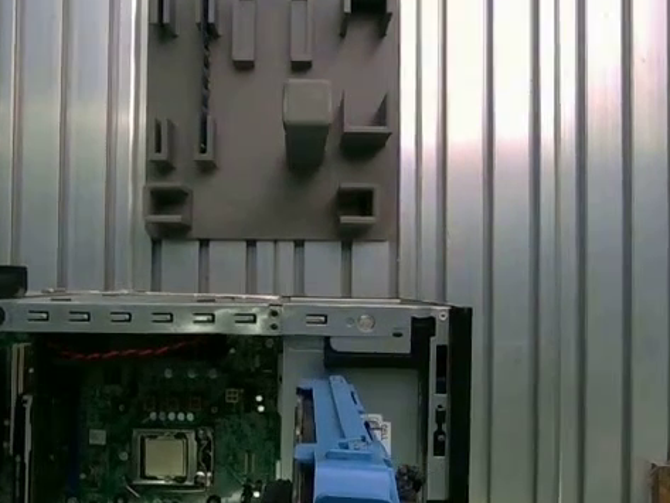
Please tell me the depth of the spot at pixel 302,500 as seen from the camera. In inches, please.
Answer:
Approximately 5 inches.
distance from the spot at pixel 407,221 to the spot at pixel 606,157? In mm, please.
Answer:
Approximately 180 millimeters.
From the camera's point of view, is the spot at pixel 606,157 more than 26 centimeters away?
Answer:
Yes.
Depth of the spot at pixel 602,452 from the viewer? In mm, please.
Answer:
Approximately 475 millimeters.
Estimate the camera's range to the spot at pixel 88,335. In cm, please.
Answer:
Approximately 30 centimeters.
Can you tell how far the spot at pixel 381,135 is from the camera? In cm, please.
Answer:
Approximately 44 centimeters.
